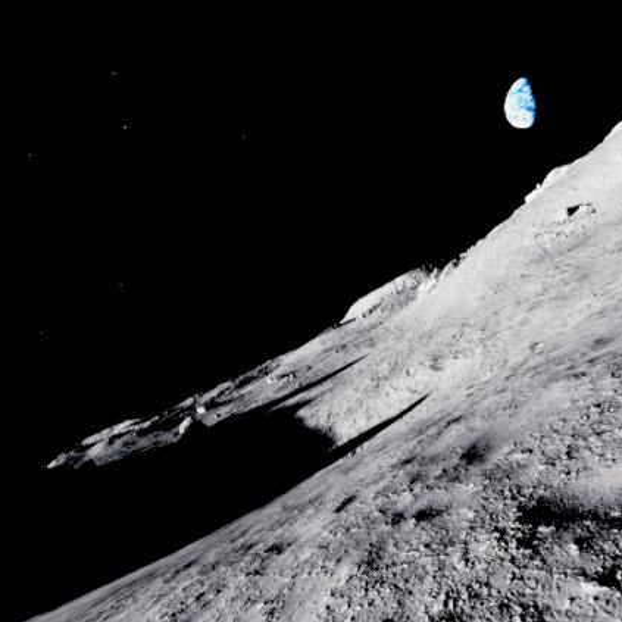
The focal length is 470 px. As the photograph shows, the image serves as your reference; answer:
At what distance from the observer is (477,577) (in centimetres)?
241

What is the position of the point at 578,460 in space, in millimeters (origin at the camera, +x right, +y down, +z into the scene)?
(1989, 1116, 3185)

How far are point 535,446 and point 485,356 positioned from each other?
84.2 ft

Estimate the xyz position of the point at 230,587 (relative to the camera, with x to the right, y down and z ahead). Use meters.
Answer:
(-0.84, 2.96, 4.90)

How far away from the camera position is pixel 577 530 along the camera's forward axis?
2.33 m

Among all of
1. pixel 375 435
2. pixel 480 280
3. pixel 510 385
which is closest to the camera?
pixel 510 385

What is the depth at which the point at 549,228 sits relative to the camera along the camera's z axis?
5718 centimetres

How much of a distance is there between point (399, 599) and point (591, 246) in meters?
43.3

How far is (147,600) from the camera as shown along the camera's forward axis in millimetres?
7242

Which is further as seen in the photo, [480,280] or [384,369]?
[480,280]

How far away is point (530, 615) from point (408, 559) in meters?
1.35

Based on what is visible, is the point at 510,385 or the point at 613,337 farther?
the point at 510,385

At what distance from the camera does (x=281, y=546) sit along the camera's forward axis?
562cm

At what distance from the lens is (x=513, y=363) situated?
614 inches

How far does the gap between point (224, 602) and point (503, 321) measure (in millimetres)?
34354

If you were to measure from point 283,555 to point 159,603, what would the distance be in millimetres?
2606

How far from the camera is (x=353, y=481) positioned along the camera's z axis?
7.80 meters

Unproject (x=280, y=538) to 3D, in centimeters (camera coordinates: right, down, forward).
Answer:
(-40, 314, 627)

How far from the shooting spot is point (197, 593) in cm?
559

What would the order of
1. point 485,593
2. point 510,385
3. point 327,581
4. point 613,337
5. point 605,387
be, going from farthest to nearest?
point 510,385
point 613,337
point 605,387
point 327,581
point 485,593

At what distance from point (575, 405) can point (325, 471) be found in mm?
22467

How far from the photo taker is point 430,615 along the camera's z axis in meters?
2.31

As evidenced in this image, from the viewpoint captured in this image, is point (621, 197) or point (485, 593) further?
point (621, 197)
